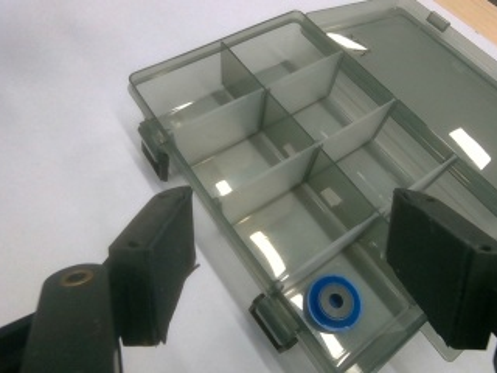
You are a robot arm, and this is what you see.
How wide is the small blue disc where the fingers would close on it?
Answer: 0.027m
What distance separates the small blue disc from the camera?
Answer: 0.179m
